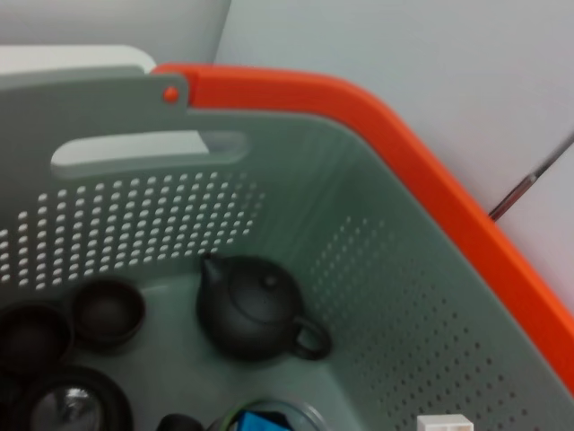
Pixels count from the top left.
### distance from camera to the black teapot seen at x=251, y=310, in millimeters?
379

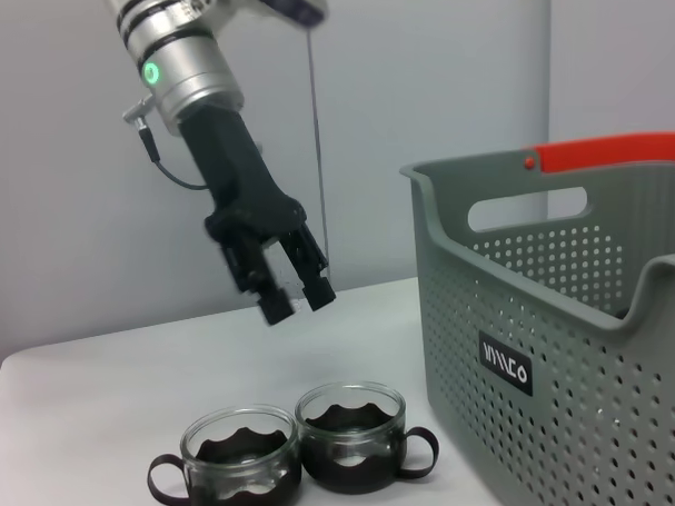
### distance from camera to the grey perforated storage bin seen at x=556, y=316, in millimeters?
317

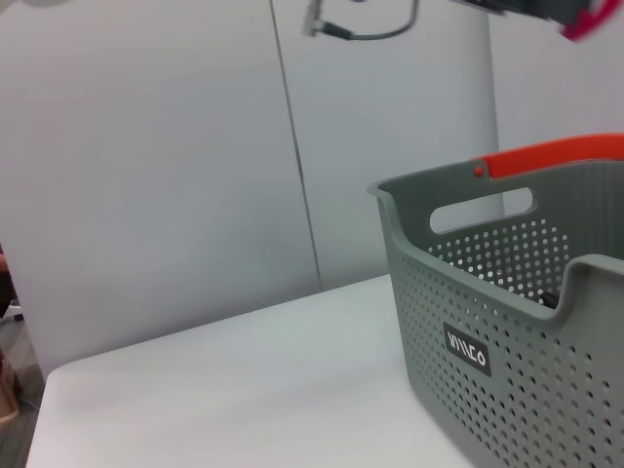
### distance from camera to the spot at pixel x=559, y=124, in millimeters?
748

